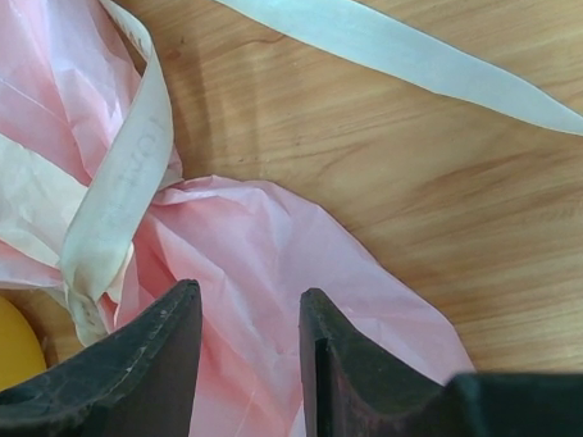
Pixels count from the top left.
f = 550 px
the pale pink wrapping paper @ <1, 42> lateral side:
Left.
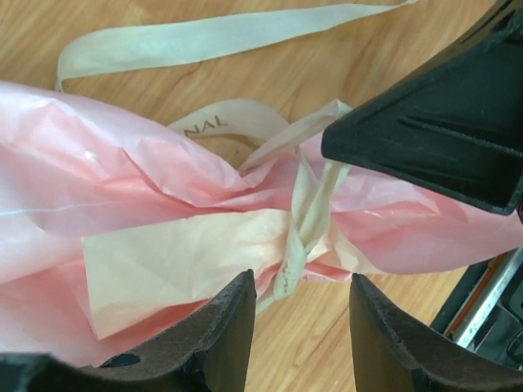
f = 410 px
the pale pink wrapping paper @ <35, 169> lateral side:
Left.
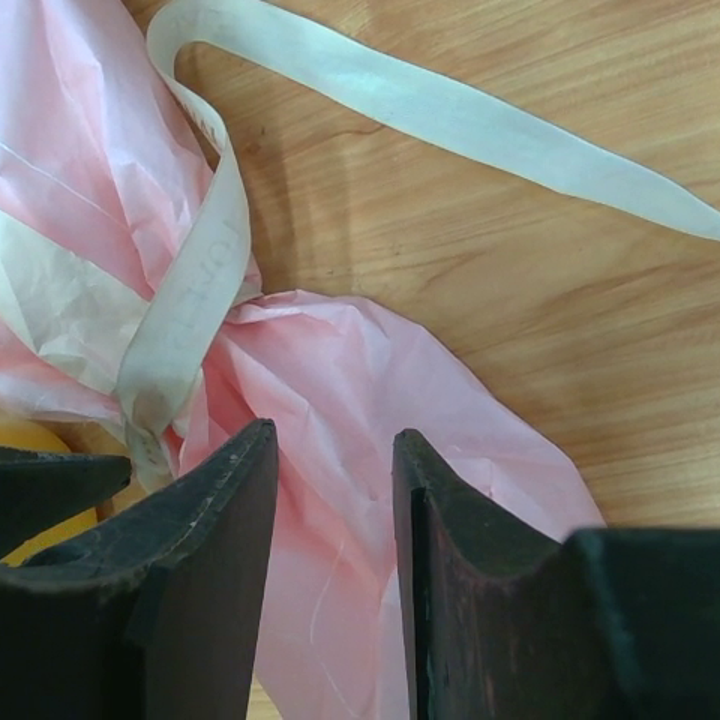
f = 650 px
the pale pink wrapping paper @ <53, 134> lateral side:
Left.
